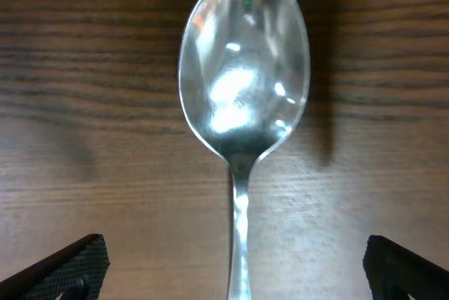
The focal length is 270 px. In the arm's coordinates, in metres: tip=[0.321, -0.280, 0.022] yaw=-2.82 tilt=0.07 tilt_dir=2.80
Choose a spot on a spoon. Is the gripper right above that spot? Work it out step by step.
Spoon: at (244, 65)
Spot straight below the gripper: (229, 199)
Offset right in the image ≈ 0.005 m
Offset up in the image ≈ 0.059 m
Image right, in the arm's axes = (cos(yaw), sin(yaw)) = (cos(-2.82), sin(-2.82)) = (-0.949, -0.316)
Image up, in the arm's axes = (-sin(yaw), cos(yaw)) = (0.316, -0.949)
Move = offset right × image right + offset up × image up = 0.005 × (-0.949, -0.316) + 0.059 × (0.316, -0.949) = (0.014, -0.058) m
New position = tip + move = (0.321, -0.280) + (0.014, -0.058) = (0.335, -0.338) m
Length of the move = √(0.014² + (-0.058)²) = 0.060 m
Lined up (within 0.02 m)? 0.060 ≥ 0.02, so no
